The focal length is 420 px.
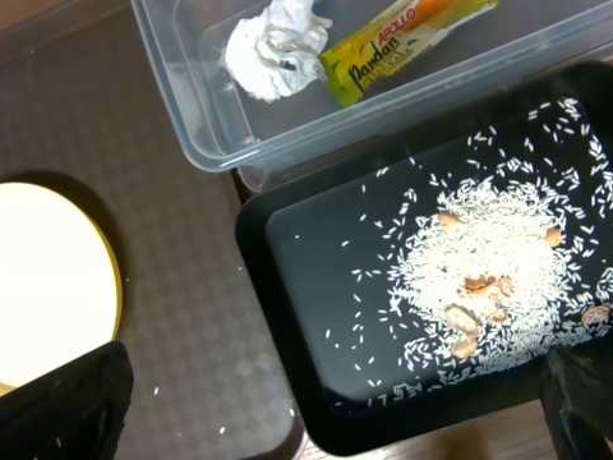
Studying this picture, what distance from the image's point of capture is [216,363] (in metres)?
0.33

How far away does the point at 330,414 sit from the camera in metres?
0.31

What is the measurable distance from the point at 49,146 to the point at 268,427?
299 mm

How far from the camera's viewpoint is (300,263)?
0.32m

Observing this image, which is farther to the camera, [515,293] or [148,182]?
[148,182]

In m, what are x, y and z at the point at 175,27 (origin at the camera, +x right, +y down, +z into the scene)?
(-0.080, -0.125, 0.259)

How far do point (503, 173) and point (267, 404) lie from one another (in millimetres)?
247

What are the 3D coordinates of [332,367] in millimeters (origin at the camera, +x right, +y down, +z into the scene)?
(20, 104, 314)

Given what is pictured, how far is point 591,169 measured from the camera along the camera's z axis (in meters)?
0.28

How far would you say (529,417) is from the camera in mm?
284

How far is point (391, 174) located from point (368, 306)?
0.10m

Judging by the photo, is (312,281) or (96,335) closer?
(312,281)

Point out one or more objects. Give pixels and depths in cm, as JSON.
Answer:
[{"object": "plate", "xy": [15, 288], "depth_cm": 37.0}, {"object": "tub", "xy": [194, 115], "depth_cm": 24.2}, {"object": "black tray", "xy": [296, 331], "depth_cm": 31.6}]

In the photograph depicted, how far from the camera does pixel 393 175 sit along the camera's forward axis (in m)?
0.30

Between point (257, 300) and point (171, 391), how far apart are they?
0.341 ft

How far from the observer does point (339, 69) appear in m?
0.29

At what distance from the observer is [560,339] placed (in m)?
0.28
